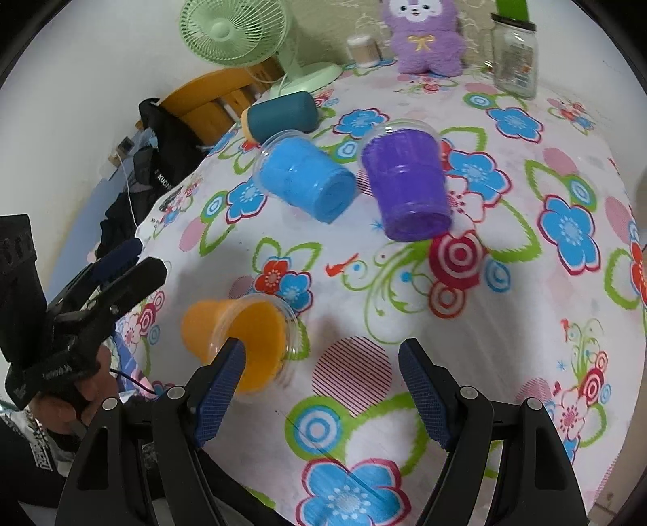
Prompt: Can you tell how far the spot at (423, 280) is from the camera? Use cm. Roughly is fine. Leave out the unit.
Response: 18

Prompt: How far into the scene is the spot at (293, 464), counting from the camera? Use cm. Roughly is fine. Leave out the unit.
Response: 16

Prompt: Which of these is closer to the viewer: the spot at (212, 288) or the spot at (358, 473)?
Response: spot at (358, 473)

